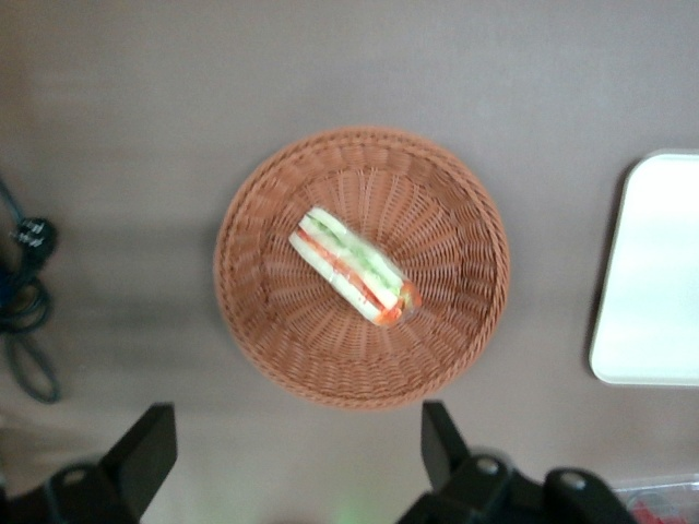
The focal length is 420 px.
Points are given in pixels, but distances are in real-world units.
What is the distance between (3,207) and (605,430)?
0.75m

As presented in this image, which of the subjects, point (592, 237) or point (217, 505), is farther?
point (217, 505)

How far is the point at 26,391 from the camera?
0.52 meters

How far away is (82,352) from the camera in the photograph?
0.51 meters

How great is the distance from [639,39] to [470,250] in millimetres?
256

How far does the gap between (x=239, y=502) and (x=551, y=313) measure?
471 millimetres

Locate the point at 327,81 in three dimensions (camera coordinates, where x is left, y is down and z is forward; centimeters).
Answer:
(2.5, -18.5, 41.9)

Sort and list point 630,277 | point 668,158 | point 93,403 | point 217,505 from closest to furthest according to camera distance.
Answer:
point 668,158
point 630,277
point 93,403
point 217,505

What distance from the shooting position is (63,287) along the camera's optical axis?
482 mm

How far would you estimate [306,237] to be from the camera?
16.44 inches

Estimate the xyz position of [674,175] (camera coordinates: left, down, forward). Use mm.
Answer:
(-336, -96, 439)

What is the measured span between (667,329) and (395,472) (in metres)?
0.37

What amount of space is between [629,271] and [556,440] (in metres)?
0.23

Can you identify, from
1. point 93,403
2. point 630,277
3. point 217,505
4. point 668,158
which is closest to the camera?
point 668,158

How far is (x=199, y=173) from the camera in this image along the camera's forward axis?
1.458ft

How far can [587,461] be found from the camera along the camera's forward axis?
546mm

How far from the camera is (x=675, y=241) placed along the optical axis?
0.46 metres

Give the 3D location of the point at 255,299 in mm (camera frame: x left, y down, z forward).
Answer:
(105, 34, 456)

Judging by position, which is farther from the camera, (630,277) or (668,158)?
(630,277)

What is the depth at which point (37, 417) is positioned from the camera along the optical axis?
0.53 metres

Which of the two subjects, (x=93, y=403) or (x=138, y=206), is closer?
(x=138, y=206)

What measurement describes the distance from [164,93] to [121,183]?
106 millimetres

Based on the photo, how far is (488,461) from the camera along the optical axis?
10.6 centimetres
